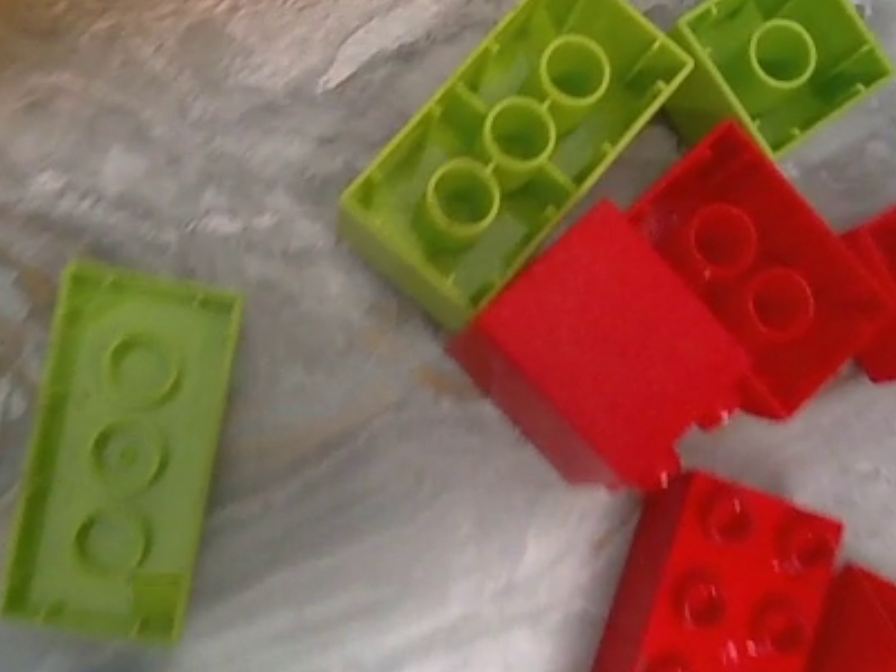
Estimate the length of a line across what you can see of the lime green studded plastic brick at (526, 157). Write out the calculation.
Actual size ≈ 3.1 cm
Edges: (445, 84), (575, 202)
Size in pixels = √((575 - 445)² + (202 - 84)²) = 176 px
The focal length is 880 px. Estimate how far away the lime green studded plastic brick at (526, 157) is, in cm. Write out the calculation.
Distance = focal length · actual size / size in pixels = 880 · 3.1 / 176 = 15.5 cm
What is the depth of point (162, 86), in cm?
17.1
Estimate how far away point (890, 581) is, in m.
0.173
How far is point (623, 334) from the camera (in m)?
0.147
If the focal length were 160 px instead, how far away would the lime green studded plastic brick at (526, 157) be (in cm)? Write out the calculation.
Distance = focal length · actual size / size in pixels = 160 · 3.1 / 176 = 2.8 cm
